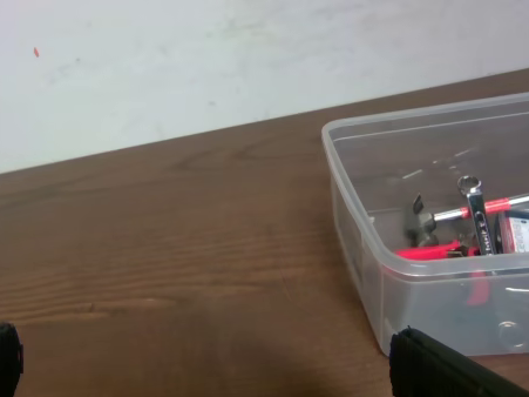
- What distance is the container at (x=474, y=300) from the robot's fingertips?
(A) 18.4 centimeters
(B) 73.5 centimeters
(C) 36.7 centimeters
- (A) 18.4 centimeters
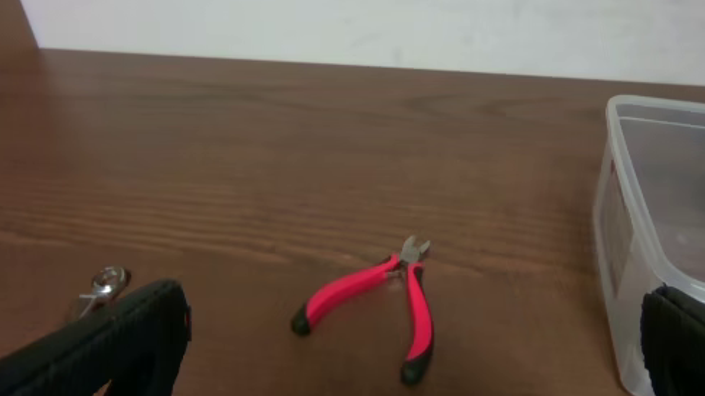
- What distance is the container at (x=704, y=199) from the robot's fingertips?
(A) 16.2 centimeters
(B) 7.4 centimeters
(C) 35.5 centimeters
- (C) 35.5 centimeters
